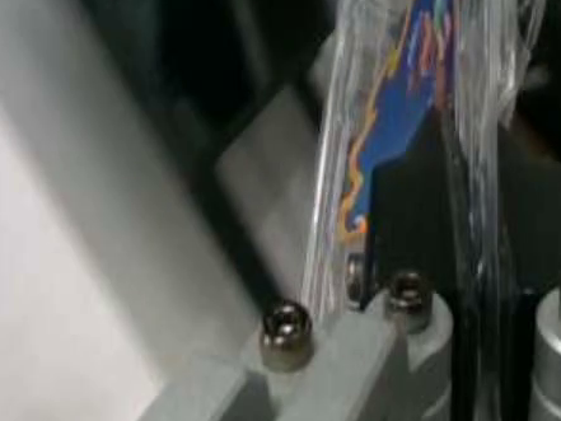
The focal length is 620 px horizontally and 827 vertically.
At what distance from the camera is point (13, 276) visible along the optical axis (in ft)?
2.731

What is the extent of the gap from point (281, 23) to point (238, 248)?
27.3cm

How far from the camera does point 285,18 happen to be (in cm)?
96.2

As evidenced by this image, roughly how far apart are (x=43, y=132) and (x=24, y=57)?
0.079m

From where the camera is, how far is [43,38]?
33.14 inches

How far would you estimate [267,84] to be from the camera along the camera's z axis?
894mm

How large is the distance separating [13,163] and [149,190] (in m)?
0.170

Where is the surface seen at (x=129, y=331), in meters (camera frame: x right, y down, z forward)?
(-0.176, 0.107, 0.808)

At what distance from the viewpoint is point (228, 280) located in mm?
965

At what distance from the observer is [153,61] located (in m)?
0.779

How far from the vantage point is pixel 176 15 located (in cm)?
82.2

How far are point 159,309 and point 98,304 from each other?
72 mm

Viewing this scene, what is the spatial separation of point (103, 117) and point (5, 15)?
0.473 ft

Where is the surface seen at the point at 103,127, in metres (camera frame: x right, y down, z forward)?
(-0.225, -0.083, 0.862)

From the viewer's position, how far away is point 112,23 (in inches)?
30.54

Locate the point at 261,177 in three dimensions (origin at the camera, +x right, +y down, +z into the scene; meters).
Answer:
(-0.026, -0.040, 1.007)

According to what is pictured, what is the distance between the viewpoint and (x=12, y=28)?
32.14 inches
